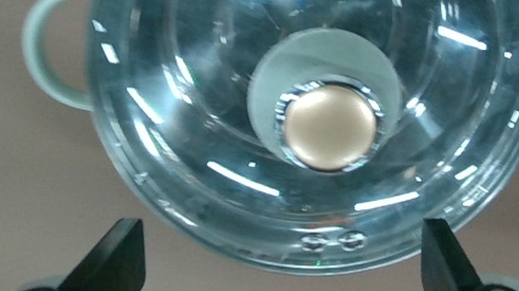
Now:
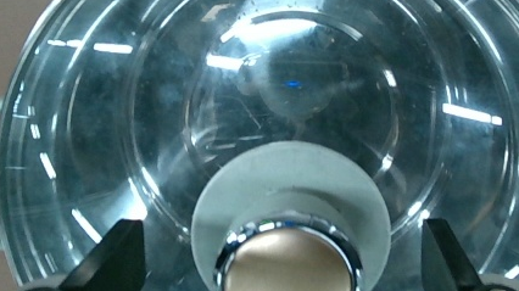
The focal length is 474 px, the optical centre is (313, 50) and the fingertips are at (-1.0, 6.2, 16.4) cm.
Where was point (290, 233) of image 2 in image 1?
[333, 91]
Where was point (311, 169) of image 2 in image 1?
[346, 48]
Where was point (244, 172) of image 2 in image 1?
[294, 48]
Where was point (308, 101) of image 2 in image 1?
[325, 14]
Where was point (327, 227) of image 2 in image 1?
[360, 86]
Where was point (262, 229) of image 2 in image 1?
[313, 87]
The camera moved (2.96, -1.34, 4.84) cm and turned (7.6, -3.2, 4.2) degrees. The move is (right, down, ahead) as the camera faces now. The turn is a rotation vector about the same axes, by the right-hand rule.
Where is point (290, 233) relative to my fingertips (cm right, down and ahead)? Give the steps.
Same point in image 1: (333, 91)
Lens distortion: small
Without the rotation = (333, 91) rotated by (-7.6, 3.2, -4.2) degrees = (366, 153)
Disparity in y = 153 − 233 = -80 px
Pixels from centre = 153 − 50 = 103 px
Depth = (focal length × move down − pixels from centre × move ahead) / disparity = (474 × (-1.34) − 103 × 4.84) / (-80) = (-635.16 − 498.52) / (-80) = -1133.68 / (-80) = 14.2 cm
Right of the camera = (x − centre x) × depth / focal length = (290 − 313) × 14.2 / 474 = -0.7 cm
Down from the camera = (y − centre y) × depth / focal length = (233 − 50) × 14.2 / 474 = 5.5 cm
From the fingertips = (right, down, depth) − fingertips = (-0.7, 5.5, 14.2) − (-1.0, 6.2, 16.4) = (0.3, -0.7, -2.2) cm
Between the fingers? yes
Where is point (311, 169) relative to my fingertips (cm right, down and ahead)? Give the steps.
Same point in image 1: (346, 48)
Lens distortion: small
Without the rotation = (346, 48) rotated by (-7.6, 3.2, -4.2) degrees = (375, 108)
Disparity in x = 375 − 311 = 64 px
Pixels from centre = 375 − 313 = 62 px
Depth = (focal length × move right − pixels from centre × move ahead) / disparity = (474 × 2.96 − 62 × 4.84) / 64 = (1403.04 − 300.08) / 64 = 1102.96 / 64 = 17.2 cm
Right of the camera = (x − centre x) × depth / focal length = (311 − 313) × 17.2 / 474 = -0.1 cm
Down from the camera = (y − centre y) × depth / focal length = (169 − 50) × 17.2 / 474 = 4.3 cm
From the fingertips = (right, down, depth) − fingertips = (-0.1, 4.3, 17.2) − (-1.0, 6.2, 16.4) = (0.9, -1.9, 0.8) cm
Between the fingers? maybe
